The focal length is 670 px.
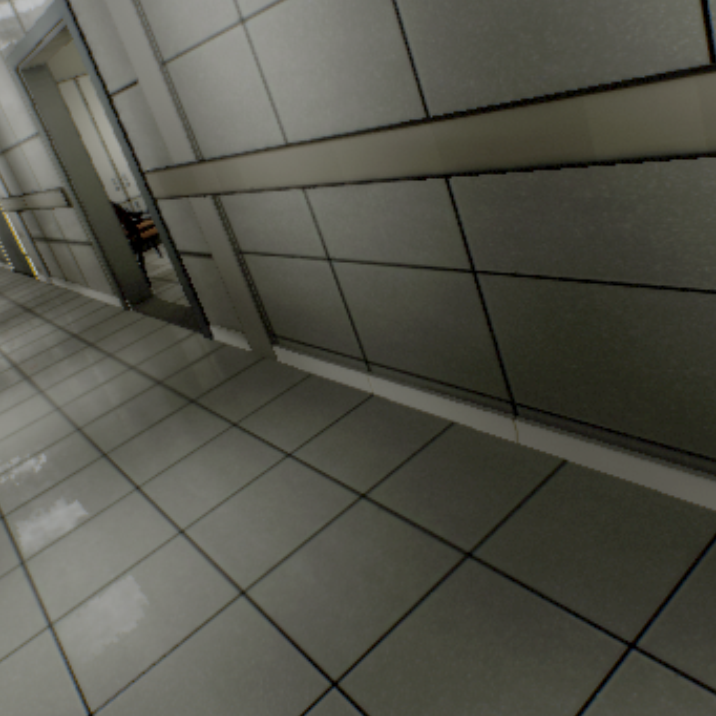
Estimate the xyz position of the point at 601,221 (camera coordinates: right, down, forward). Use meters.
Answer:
(0.60, -0.34, 1.65)

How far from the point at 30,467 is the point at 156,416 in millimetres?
682

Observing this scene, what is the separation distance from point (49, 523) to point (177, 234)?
180cm

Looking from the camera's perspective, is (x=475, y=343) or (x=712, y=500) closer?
(x=712, y=500)

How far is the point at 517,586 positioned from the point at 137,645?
1140 mm

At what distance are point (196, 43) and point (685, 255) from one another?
2.13 meters

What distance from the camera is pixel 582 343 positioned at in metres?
1.92

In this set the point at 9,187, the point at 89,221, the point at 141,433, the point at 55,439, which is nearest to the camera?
the point at 141,433

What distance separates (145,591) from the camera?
2328 mm

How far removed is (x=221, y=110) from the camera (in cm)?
280

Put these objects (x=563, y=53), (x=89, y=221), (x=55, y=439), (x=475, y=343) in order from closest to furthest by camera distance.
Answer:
(x=563, y=53), (x=475, y=343), (x=55, y=439), (x=89, y=221)

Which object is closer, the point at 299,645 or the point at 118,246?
the point at 299,645

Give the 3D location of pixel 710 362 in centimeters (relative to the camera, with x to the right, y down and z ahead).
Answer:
(84, 0, 164)

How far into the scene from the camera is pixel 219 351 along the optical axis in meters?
4.10

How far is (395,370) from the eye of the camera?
9.17 feet

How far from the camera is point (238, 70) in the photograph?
8.32ft

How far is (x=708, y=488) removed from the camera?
183 centimetres

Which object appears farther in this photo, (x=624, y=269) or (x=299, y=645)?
(x=299, y=645)

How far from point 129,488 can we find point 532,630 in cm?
189

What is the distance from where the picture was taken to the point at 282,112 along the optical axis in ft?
8.05

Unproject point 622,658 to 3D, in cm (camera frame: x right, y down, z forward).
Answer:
(58, 65, 159)

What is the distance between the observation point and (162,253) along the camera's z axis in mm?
7549

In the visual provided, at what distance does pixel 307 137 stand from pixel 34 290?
22.3 feet
